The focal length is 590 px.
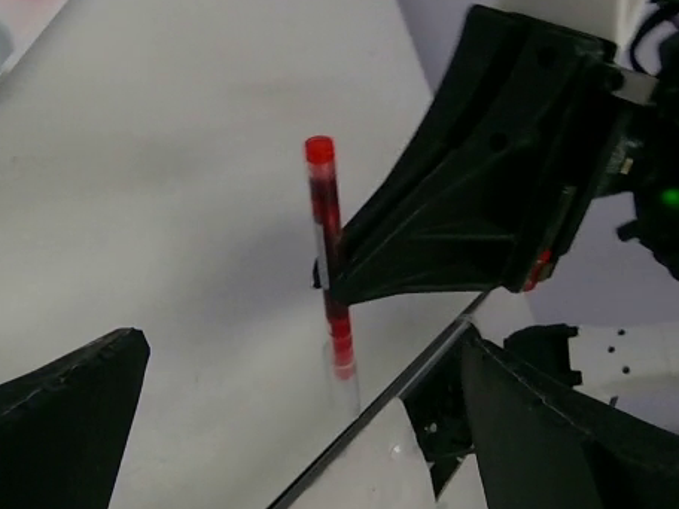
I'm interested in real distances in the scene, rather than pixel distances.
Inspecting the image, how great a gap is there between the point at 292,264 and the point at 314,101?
18.5 centimetres

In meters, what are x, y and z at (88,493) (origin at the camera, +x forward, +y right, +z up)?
(0.114, -0.051, -0.048)

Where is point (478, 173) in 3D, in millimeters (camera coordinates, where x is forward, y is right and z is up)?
(216, 51, 29)

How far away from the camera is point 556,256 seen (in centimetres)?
24.5

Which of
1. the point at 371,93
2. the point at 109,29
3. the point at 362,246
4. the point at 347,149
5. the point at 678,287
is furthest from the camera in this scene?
the point at 678,287

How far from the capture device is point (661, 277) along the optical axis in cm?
79.0

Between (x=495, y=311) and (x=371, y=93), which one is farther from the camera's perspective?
(x=495, y=311)

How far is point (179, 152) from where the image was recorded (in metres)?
0.437

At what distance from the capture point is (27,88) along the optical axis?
35.5 cm

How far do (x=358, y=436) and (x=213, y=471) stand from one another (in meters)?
0.162

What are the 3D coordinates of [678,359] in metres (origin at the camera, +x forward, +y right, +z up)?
(0.494, 0.286, -0.089)

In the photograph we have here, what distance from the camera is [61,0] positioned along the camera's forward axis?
1.164ft

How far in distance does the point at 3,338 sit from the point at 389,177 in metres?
0.227

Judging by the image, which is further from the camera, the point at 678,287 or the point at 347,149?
the point at 678,287

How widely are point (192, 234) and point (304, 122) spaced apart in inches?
7.74

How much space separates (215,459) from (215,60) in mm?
320

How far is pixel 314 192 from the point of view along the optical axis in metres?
0.189

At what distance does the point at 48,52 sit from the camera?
372 mm

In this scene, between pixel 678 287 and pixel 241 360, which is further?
pixel 678 287

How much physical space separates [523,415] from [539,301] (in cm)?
83.2

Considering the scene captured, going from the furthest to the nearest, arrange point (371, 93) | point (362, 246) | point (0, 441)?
point (371, 93)
point (362, 246)
point (0, 441)

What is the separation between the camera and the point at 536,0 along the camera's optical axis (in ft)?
0.751

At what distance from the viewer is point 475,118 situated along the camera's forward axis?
228mm
